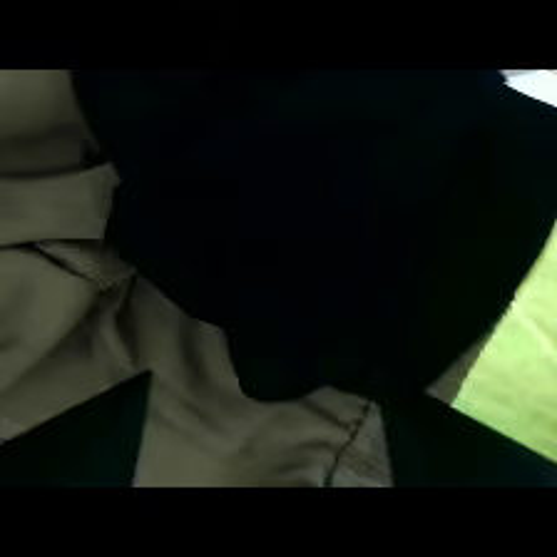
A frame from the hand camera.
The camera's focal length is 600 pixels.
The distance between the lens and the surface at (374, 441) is 36.8 cm.
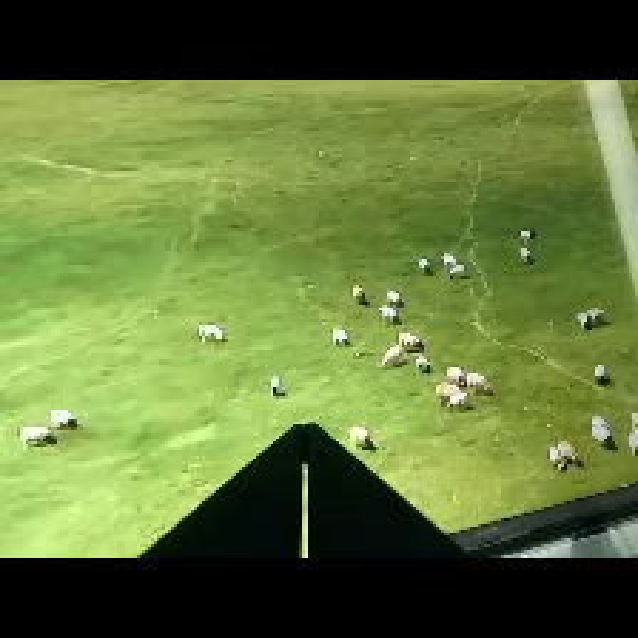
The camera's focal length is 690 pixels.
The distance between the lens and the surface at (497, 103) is 52.7 cm.
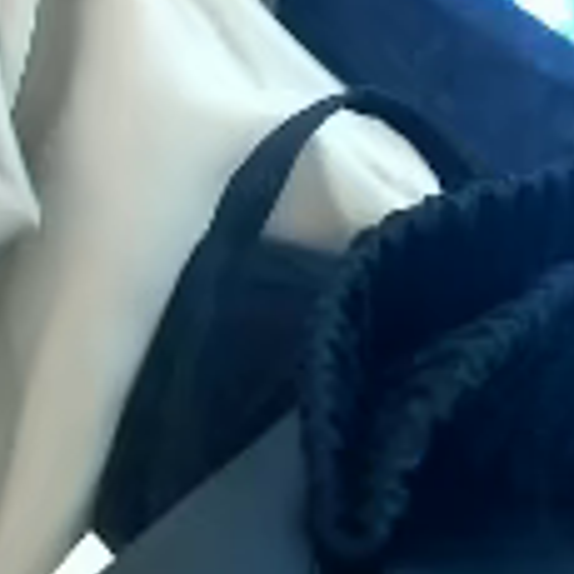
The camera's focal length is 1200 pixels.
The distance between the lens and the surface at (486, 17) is 31.7 cm.
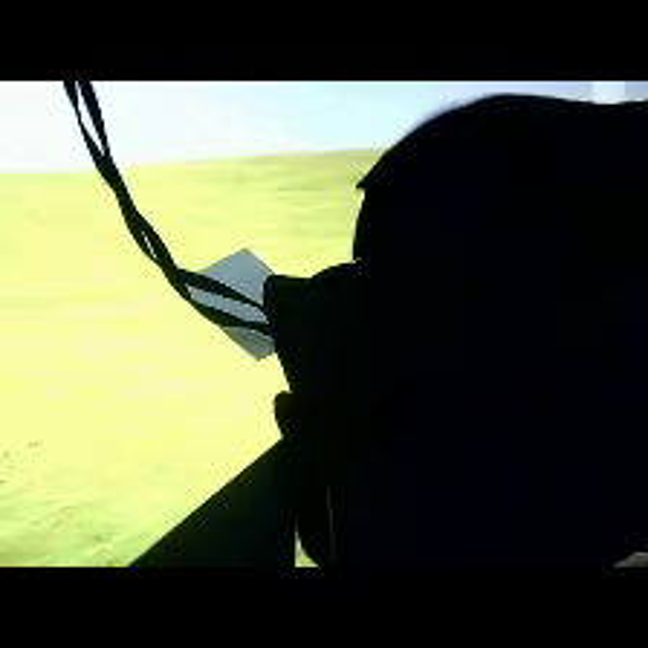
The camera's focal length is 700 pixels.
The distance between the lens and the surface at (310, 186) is 43.3 cm.
